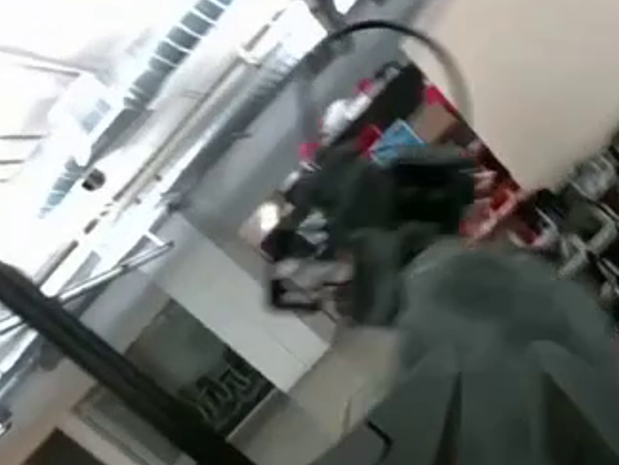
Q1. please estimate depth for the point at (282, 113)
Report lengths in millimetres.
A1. 5478 millimetres

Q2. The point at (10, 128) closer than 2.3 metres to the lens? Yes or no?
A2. No

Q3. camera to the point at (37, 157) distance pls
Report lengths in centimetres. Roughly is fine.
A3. 454 centimetres

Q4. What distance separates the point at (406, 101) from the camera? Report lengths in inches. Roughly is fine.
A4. 185 inches

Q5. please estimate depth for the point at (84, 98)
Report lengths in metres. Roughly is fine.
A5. 4.41 metres

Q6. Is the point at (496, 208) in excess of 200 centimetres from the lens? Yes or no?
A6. Yes

